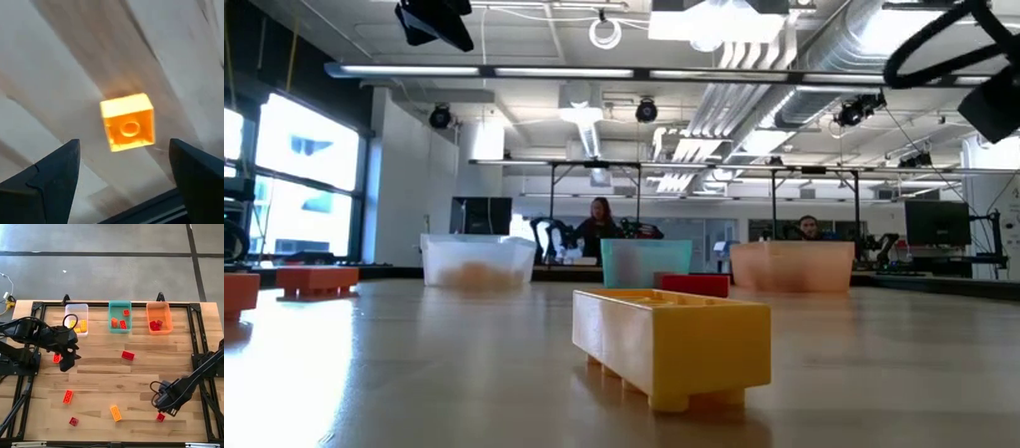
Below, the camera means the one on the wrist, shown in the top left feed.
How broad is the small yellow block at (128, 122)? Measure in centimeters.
approx. 3.3 cm

